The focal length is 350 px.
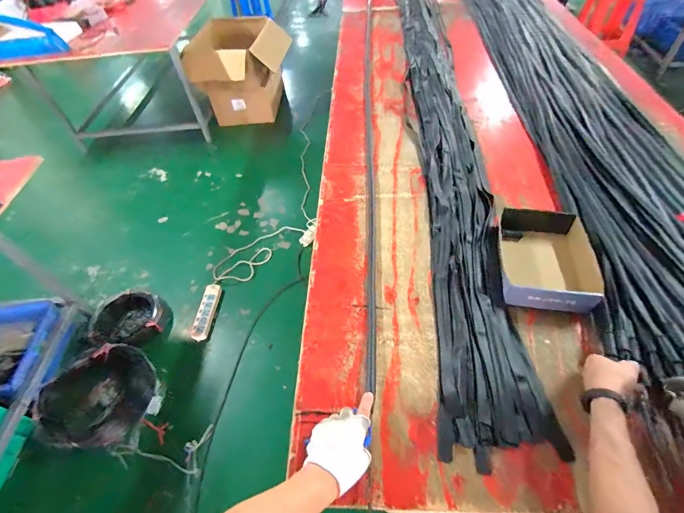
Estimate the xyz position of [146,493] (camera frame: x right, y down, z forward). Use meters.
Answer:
(-0.706, 0.853, 1.252)

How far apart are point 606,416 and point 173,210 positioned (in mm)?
2308

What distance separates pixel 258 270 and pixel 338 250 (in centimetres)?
96.9

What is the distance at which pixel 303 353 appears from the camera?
2.484 ft

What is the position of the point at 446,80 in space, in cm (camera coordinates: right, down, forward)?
(41.9, -70.4, 138.8)

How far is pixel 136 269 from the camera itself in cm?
206.7

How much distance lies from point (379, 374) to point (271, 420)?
84.1cm

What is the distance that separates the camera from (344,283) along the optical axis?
862 millimetres

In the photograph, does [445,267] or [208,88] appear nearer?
[445,267]

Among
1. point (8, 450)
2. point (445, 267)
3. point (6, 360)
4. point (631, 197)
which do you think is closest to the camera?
point (445, 267)

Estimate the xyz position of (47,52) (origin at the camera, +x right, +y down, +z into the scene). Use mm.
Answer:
(-1681, -1162, 1982)

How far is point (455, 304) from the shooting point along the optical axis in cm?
77.5

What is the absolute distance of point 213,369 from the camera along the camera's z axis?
1511 millimetres

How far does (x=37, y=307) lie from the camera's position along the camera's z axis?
5.407 ft

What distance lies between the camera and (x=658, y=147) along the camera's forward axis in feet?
3.413

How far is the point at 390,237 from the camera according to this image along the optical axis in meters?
0.941

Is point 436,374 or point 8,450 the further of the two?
point 8,450

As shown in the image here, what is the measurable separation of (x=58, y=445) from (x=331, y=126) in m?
1.609

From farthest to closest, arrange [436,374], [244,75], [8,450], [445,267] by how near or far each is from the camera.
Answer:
[244,75]
[8,450]
[445,267]
[436,374]

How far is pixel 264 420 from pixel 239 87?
82.11 inches

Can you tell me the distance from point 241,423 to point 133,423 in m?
0.450

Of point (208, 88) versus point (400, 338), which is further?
point (208, 88)

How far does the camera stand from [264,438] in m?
1.324
